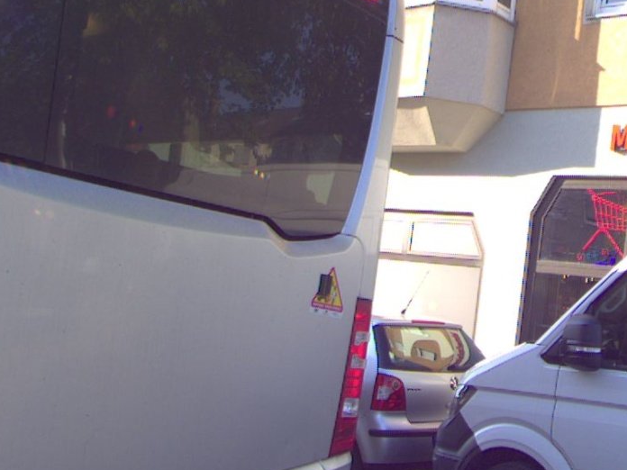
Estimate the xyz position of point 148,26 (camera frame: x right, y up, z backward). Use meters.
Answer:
(-0.53, 0.67, -3.23)

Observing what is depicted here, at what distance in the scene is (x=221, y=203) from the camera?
3.43 m

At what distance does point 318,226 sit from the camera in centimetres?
376

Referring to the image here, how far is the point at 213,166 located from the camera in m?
3.43

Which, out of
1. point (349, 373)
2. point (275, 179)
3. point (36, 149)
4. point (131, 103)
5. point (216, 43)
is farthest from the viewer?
point (349, 373)

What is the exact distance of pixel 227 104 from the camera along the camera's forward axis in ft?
11.2

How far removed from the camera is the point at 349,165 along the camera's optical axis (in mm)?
3893

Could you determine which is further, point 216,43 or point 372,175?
point 372,175

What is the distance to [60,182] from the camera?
119 inches

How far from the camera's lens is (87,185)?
3.11 m

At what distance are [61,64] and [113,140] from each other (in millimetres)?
286

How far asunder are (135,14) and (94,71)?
0.28 meters

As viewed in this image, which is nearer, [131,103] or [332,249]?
[131,103]

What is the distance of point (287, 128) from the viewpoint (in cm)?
365

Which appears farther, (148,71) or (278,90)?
(278,90)

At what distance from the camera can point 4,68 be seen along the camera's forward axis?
2.93 m

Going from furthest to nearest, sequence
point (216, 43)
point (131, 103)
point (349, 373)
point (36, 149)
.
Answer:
point (349, 373) > point (216, 43) > point (131, 103) > point (36, 149)

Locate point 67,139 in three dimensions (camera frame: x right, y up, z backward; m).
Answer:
(-0.76, 0.28, -3.05)

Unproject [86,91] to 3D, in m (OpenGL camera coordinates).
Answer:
(-0.70, 0.43, -3.08)

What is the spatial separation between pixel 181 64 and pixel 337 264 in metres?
1.01

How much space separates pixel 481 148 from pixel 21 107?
941 cm

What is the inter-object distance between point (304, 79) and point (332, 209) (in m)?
0.52

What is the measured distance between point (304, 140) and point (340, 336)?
81 centimetres
